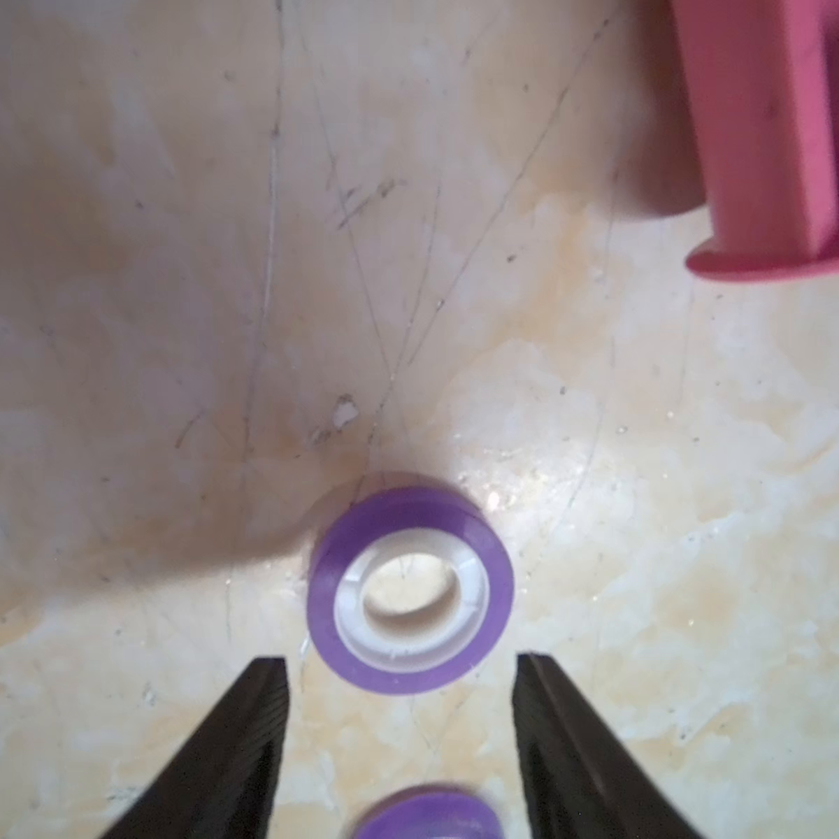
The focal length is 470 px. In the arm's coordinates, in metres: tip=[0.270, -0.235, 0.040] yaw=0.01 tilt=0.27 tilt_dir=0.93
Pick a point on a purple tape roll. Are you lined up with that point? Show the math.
Purple tape roll: pixel (412, 519)
Going straight down, the gripper lands at: (378, 588)
Error right in the image ≈ 0.009 m
Error up in the image ≈ 0.021 m
Image right, in the arm's axes = (cos(yaw), sin(yaw)) = (cos(0.01), sin(0.01)) = (1.000, 0.010)
Image up, in the arm's axes = (-sin(yaw), cos(yaw)) = (-0.010, 1.000)
Move = error right · image right + error up · image up = 0.009 · (1.000, 0.010) + 0.021 · (-0.010, 1.000) = (0.009, 0.021) m
Goal = tip + move = (0.270, -0.235) + (0.009, 0.021) = (0.279, -0.214) m
Length of the move = √(0.009² + 0.021²) = 0.023 m
Lined up (within 0.02 m)? 0.023 ≥ 0.02, so no
